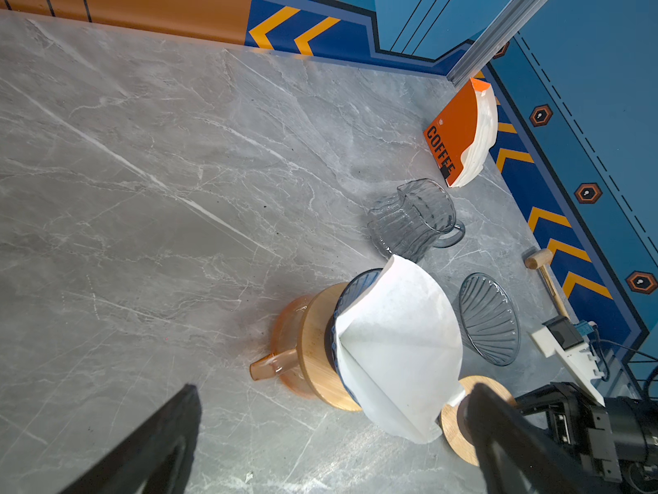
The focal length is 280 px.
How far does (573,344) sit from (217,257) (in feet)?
1.402

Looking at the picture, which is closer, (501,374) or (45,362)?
(45,362)

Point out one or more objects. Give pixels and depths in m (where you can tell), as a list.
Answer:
- dark glass dripper (355, 286)
- white coffee filter (400, 350): 0.223 m
- wooden collar (314, 342): 0.225 m

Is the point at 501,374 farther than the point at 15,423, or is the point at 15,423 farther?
the point at 501,374

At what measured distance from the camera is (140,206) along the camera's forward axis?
299 millimetres

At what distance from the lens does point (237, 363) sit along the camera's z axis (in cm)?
29.0

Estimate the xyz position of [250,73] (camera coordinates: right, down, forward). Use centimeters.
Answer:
(-12.1, -25.1, 42.7)

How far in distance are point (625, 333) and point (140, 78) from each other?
990 millimetres

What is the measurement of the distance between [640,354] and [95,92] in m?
1.041

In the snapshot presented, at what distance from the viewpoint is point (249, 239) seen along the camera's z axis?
13.31 inches

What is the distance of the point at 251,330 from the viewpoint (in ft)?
1.002

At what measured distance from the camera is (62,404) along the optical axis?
228 mm

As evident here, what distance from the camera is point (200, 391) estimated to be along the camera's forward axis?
10.58 inches

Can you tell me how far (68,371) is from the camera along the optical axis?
0.235 meters

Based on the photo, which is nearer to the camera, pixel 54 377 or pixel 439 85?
pixel 54 377

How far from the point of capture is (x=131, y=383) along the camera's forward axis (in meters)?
0.250

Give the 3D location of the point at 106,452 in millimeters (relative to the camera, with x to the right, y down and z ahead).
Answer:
(-178, 154, 229)

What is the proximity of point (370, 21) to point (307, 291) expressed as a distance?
19.76 inches
